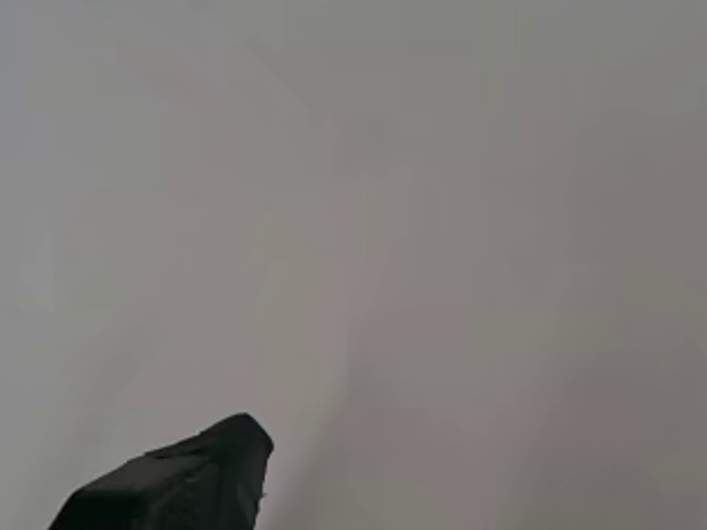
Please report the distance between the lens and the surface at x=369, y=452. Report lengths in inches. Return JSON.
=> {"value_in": 5.7}
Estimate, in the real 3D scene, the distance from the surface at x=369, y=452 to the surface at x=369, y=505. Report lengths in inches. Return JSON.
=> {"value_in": 0.4}
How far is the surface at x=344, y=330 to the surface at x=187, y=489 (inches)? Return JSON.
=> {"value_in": 3.1}
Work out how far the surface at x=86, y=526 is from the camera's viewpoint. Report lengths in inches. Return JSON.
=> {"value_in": 2.9}
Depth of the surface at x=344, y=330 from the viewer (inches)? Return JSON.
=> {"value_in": 6.2}
